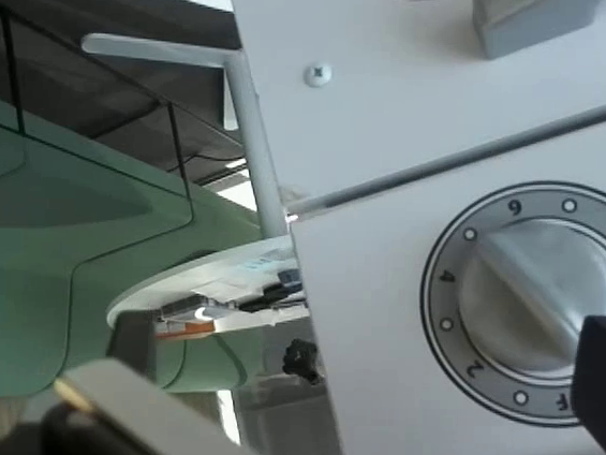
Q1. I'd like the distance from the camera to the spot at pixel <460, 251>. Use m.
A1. 0.207 m or so.

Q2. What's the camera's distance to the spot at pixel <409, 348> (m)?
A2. The spot at pixel <409, 348> sits about 0.206 m away.

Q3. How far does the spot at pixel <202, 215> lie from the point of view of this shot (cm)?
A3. The camera is 241.6 cm from the spot at pixel <202, 215>.

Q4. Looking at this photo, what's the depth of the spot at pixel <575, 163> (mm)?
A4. It's 204 mm away.

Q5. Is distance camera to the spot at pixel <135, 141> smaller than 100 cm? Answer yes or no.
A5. no

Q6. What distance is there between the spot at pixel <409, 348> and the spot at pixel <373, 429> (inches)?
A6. approx 0.9 in

